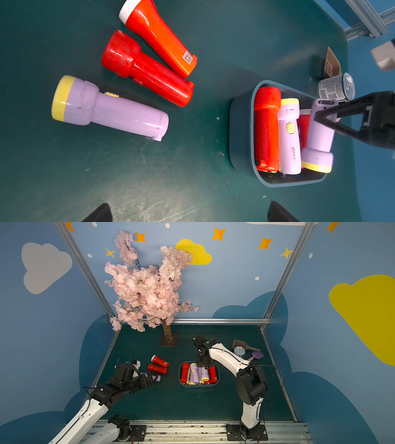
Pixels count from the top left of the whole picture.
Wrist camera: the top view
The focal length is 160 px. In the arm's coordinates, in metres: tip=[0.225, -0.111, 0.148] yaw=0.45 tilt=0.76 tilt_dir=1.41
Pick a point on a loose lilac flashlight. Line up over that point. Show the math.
Loose lilac flashlight: pixel (113, 110)
Going straight down, the gripper lands at: (141, 164)
Error right in the picture ~ -0.040 m
Error up in the picture ~ 0.063 m
Picture right, in the arm's axes = (cos(yaw), sin(yaw)) = (cos(0.45), sin(0.45)) = (0.900, 0.435)
Picture up, in the arm's axes = (-sin(yaw), cos(yaw)) = (-0.435, 0.900)
Move = error right * picture right + error up * picture up = -0.040 * (0.900, 0.435) + 0.063 * (-0.435, 0.900) = (-0.063, 0.039) m
Goal = tip + move = (0.225, -0.111) + (-0.063, 0.039) = (0.162, -0.072) m
Length of the move = sqrt((-0.063)**2 + 0.039**2) = 0.074 m
Lined up already (within 0.02 m)? 0.074 >= 0.02, so no
